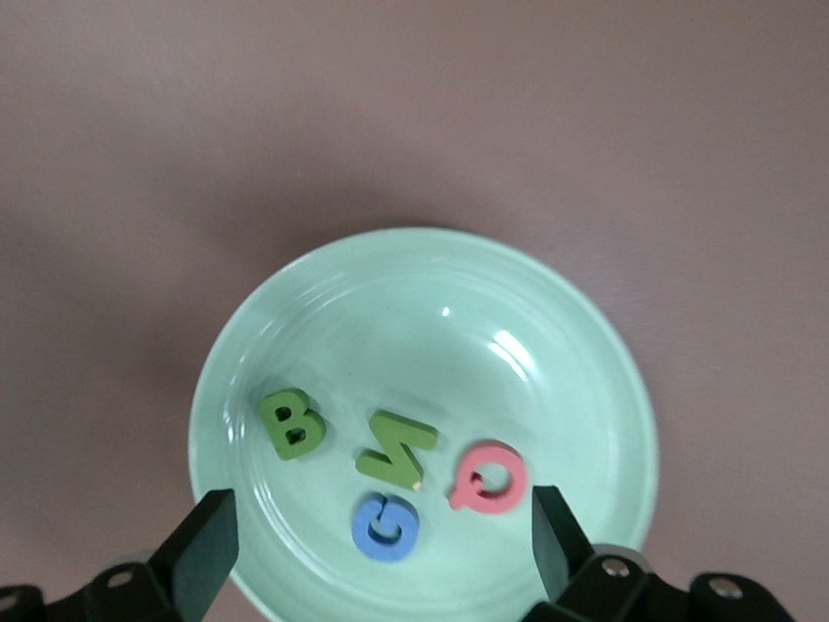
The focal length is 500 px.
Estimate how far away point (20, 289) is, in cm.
24.2
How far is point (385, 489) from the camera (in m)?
0.234
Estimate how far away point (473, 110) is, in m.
0.217
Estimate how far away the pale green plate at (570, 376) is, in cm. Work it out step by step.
True size ≈ 19.5 cm
Edges: (189, 425), (654, 425)
Size in pixels = 654 − 189 = 465 px
Distance from the camera = focal length × true size / size in pixels = 500 × 19.5 / 465 = 21.0 cm
